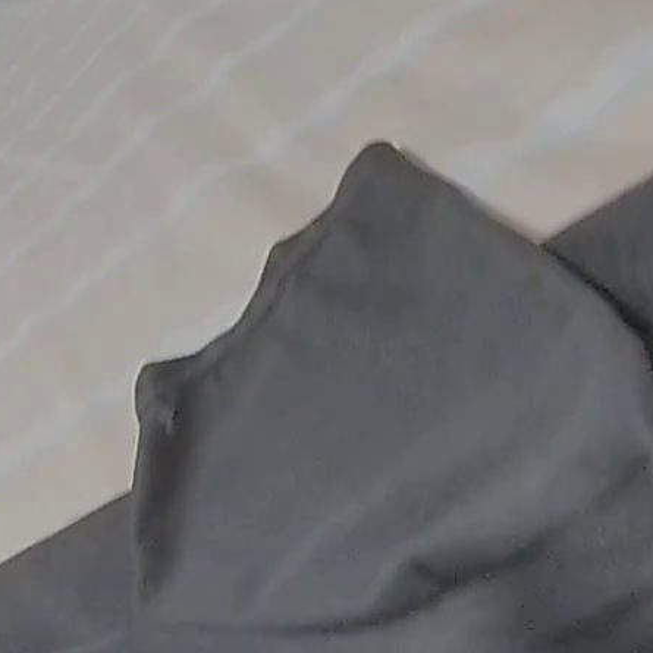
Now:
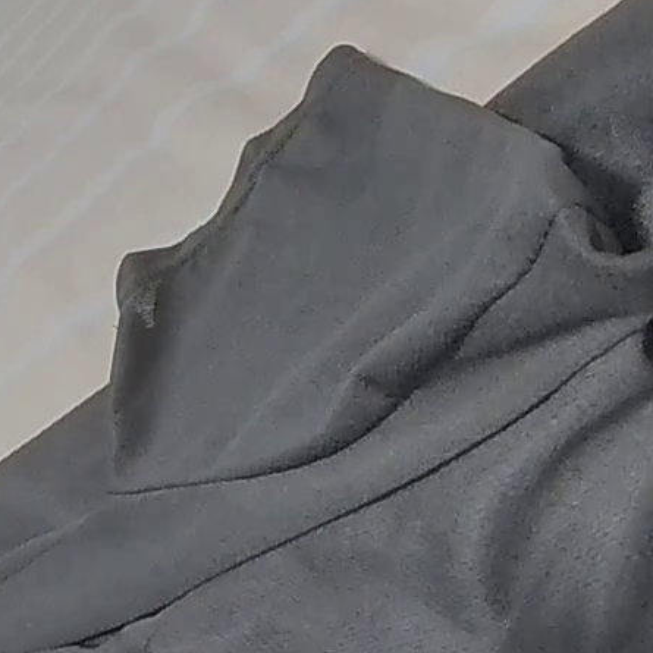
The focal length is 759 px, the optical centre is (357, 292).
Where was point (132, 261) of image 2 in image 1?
[152, 371]
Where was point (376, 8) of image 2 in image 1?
[413, 94]
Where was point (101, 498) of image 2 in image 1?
[125, 618]
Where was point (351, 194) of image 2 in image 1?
[392, 321]
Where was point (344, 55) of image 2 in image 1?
[379, 153]
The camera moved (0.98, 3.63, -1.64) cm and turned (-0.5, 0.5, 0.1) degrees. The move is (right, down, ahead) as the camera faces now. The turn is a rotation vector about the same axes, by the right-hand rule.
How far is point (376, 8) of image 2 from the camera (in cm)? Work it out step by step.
Match in image 1: (413, 94)
Lens distortion: too large to triangulate
Estimated depth ~ 27.9 cm
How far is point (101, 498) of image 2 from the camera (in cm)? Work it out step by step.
Match in image 1: (125, 618)
Lens distortion: too large to triangulate
Estimated depth ~ 26.0 cm
